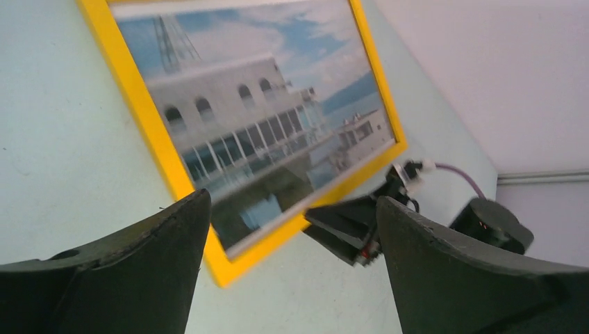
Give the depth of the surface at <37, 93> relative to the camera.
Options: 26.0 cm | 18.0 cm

26.0 cm

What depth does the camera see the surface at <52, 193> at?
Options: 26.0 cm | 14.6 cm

26.0 cm

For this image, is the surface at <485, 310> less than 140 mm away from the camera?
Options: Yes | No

Yes

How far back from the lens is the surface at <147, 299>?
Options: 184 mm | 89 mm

89 mm

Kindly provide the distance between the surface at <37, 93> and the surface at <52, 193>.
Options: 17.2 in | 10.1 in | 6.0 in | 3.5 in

3.5 in

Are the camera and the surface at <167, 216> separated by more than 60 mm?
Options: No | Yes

Yes

